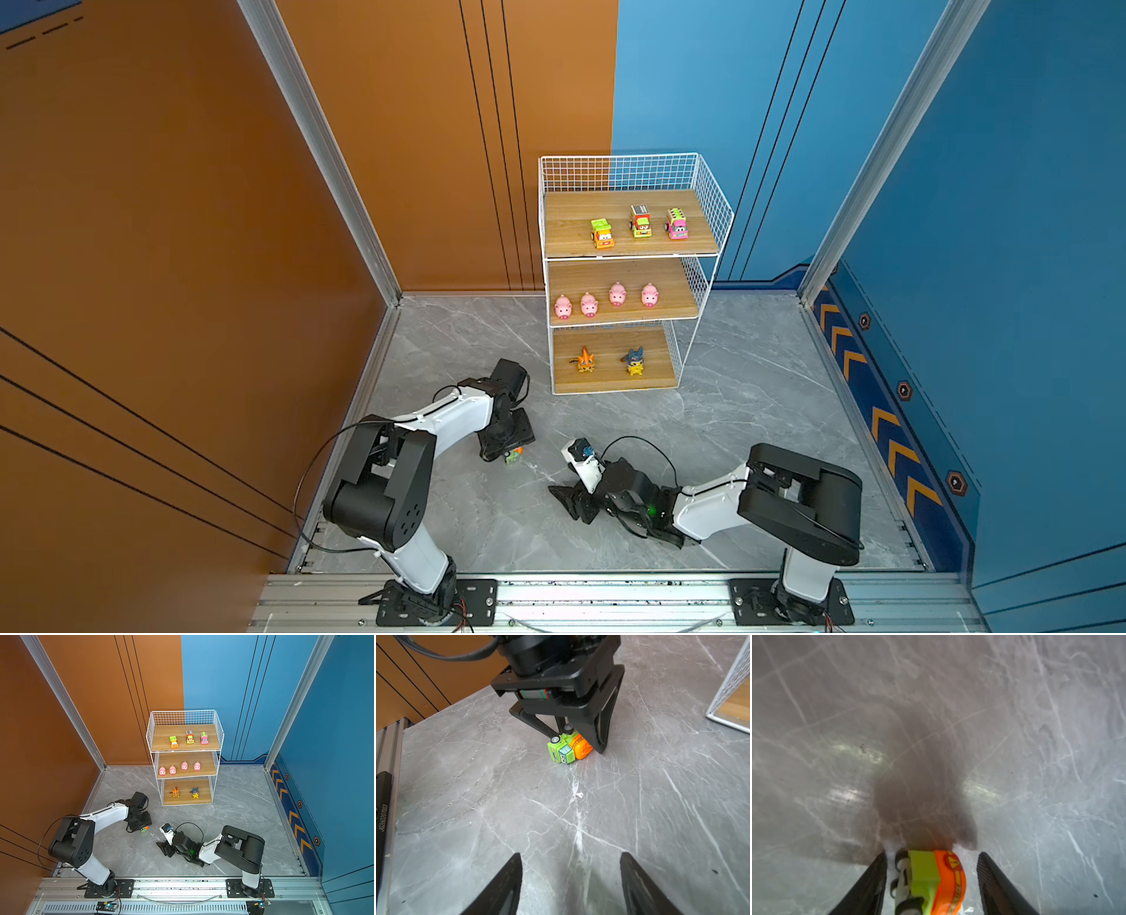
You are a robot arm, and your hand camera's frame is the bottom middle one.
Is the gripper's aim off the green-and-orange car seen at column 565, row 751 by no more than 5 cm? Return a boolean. True
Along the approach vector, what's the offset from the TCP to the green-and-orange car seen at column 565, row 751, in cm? 10.9
